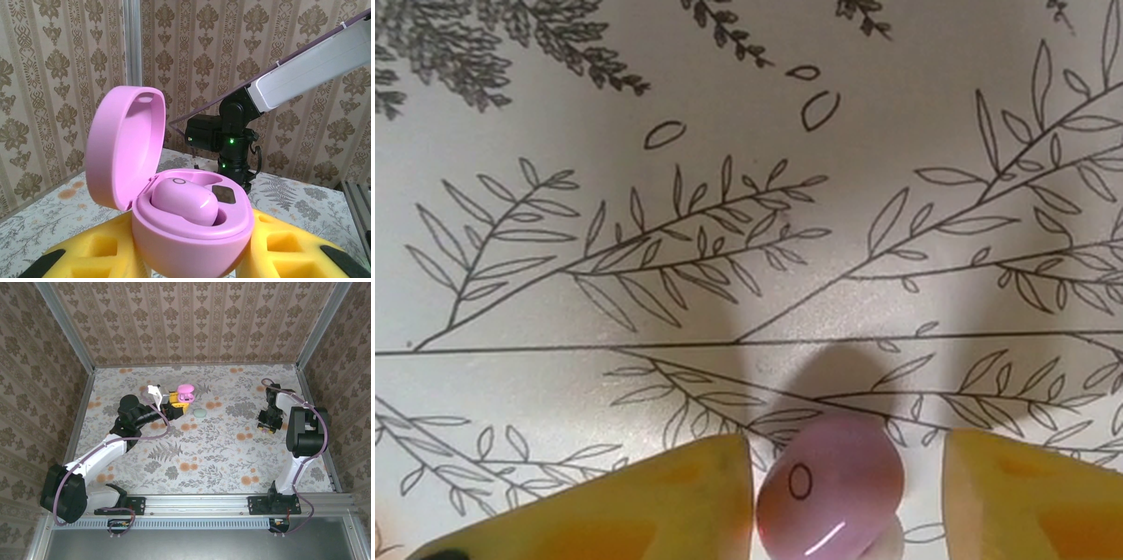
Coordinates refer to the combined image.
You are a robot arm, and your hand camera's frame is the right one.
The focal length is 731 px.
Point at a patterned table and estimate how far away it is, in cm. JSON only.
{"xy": [797, 23], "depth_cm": 7.3}
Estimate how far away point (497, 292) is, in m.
0.087
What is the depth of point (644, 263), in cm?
8.5
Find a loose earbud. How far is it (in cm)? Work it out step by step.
Pixel: (829, 507)
Edges: (769, 556), (887, 437)
Span in the image = sqrt((887 - 769)^2 + (556 - 437)^2) = 168 px
True span: about 2.1 cm
Distance from the camera = focal length * true span / span in the image = 731 * 2.1 / 168 = 9.1 cm
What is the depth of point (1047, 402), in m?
0.096
